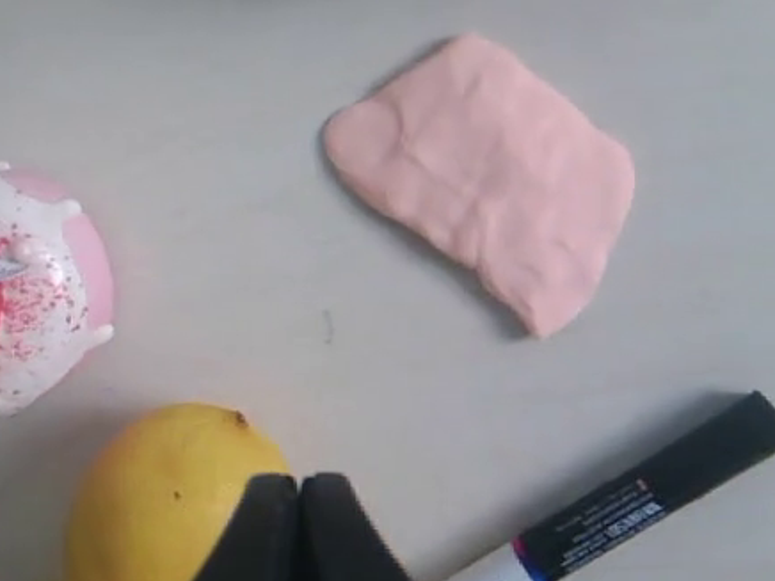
- lateral correction for the clay @ (468, 151): Right.
- gripper line to the clay @ (468, 151), vertical (wrist cam): Up: 1.2 in.
- gripper approach offset of the clay @ (468, 151): 4.9 in.
